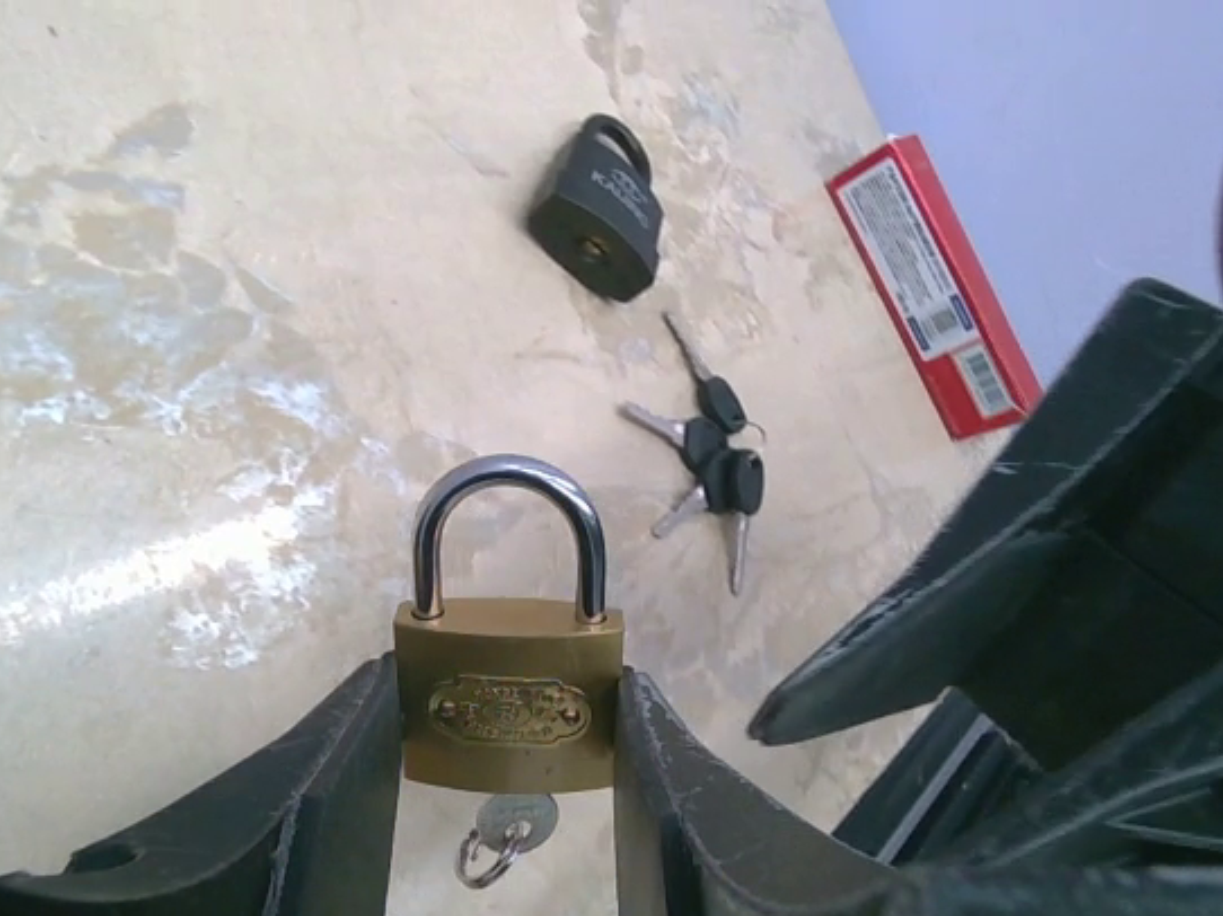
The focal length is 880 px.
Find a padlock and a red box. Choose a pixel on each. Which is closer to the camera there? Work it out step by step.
Padlock: at (508, 682), depth ≈ 14.0 cm
Red box: at (890, 197), depth ≈ 52.8 cm
Depths: 14.0 < 52.8
Closer to the camera: padlock
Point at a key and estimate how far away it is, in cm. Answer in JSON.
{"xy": [718, 404], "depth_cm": 39.6}
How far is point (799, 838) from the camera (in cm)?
8.0
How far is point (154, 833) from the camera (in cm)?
8.1
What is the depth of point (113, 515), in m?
0.225
